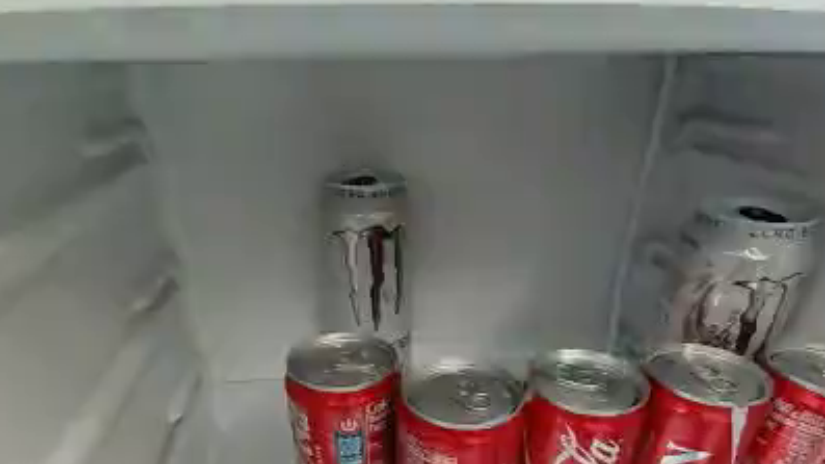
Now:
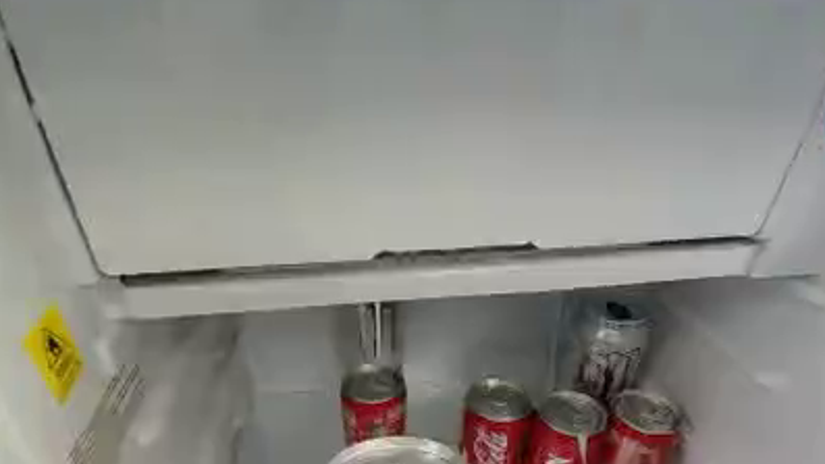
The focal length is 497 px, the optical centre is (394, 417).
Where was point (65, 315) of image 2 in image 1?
out of view
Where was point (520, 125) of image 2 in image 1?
out of view
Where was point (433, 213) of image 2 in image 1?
out of view
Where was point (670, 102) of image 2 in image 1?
out of view
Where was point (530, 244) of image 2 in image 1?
out of view
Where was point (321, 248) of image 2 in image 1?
out of view
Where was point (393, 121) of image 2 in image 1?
out of view
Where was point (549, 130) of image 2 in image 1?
out of view
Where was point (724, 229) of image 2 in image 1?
out of view
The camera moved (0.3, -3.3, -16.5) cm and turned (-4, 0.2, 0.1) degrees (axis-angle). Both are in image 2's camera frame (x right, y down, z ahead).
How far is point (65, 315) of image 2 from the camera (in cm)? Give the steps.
Match in image 1: out of view, so can't triangulate
Depth ≈ 20.9 cm
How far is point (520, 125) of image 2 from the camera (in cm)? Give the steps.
Match in image 1: out of view, so can't triangulate
Depth ≈ 20.4 cm
